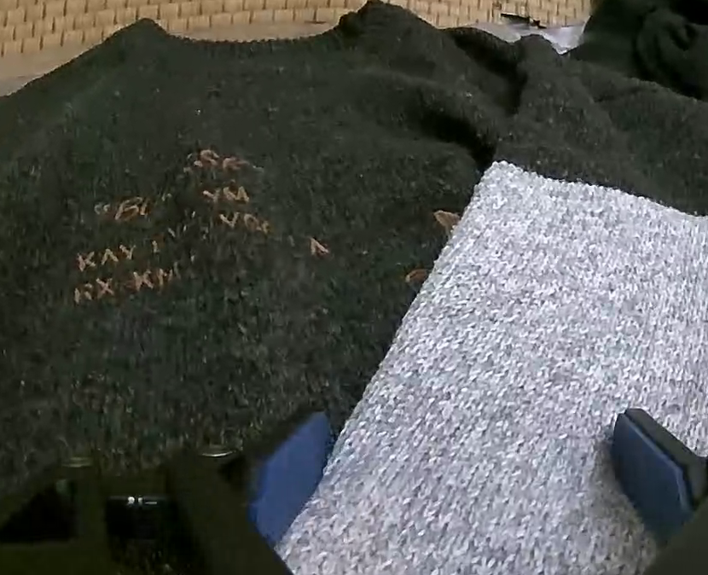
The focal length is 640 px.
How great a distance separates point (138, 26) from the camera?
1.389 ft

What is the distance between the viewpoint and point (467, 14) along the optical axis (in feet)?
1.684

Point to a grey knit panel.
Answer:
(616,318)

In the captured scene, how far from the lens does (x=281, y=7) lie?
470 millimetres

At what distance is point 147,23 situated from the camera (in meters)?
0.426

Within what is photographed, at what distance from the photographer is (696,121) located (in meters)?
0.294

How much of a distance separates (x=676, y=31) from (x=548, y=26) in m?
0.131

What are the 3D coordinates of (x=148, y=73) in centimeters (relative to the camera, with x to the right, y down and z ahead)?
(-13.6, -13.3, 37.4)

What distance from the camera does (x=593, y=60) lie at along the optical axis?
0.458 metres

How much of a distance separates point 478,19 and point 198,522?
524mm

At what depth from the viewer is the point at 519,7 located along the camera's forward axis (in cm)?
51.9

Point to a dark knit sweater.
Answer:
[138, 182]

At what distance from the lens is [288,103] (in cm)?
34.9

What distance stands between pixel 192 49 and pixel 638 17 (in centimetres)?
37.9

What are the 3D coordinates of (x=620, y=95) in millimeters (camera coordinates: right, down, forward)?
(150, -112, 328)
